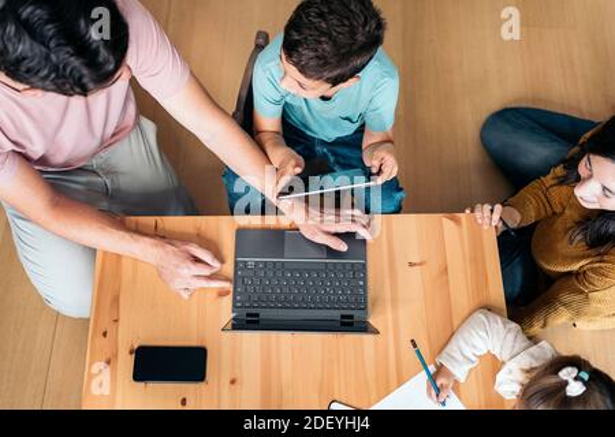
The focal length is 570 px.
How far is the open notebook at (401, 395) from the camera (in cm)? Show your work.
Edges: (328, 406), (465, 406)
True span across the line of sight ≈ 22.8 cm
Span in pixels = 465 - 328 = 137 px
Depth = focal length · true span / span in pixels = 570 · 22.8 / 137 = 94.9 cm
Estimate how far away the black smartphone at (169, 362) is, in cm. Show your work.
Edges: (132, 363), (207, 363)
True span across the line of sight ≈ 12.3 cm
Span in pixels = 207 - 132 = 75 px
Depth = focal length · true span / span in pixels = 570 · 12.3 / 75 = 93.5 cm
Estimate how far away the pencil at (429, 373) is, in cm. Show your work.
Edges: (411, 339), (444, 406)
True span across the line of sight ≈ 12.6 cm
Span in pixels = √((444 - 411)² + (406 - 339)²) = 75 px
Depth = focal length · true span / span in pixels = 570 · 12.6 / 75 = 95.8 cm
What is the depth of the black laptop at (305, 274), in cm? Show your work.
Edges: (233, 280), (367, 280)
True span across the line of sight ≈ 23.2 cm
Span in pixels = 367 - 233 = 134 px
Depth = focal length · true span / span in pixels = 570 · 23.2 / 134 = 98.7 cm
